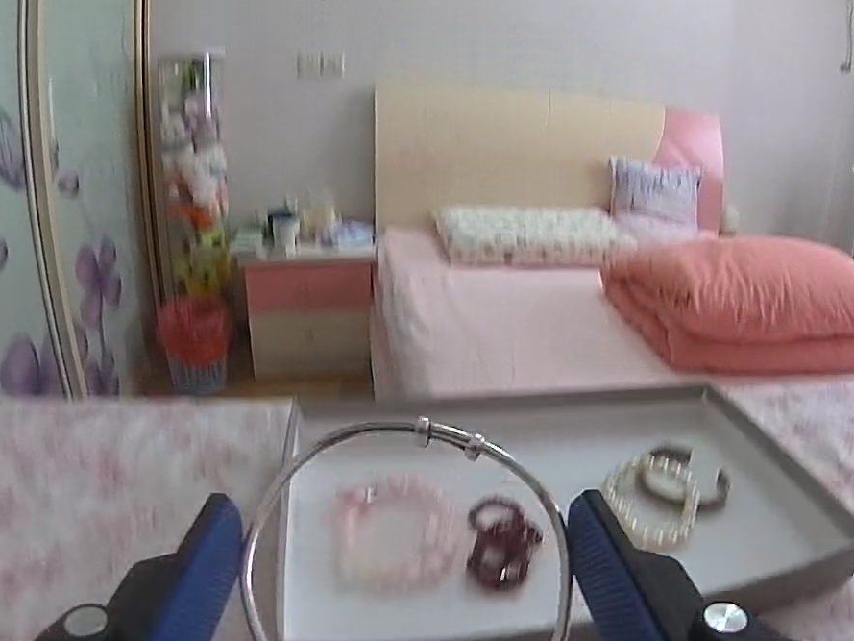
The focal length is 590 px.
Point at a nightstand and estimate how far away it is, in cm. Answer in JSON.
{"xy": [310, 305], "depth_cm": 201.9}
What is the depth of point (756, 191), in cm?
237.2
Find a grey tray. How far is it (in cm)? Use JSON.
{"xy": [785, 543], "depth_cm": 30.5}
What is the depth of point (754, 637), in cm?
6.6
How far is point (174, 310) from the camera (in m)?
1.97
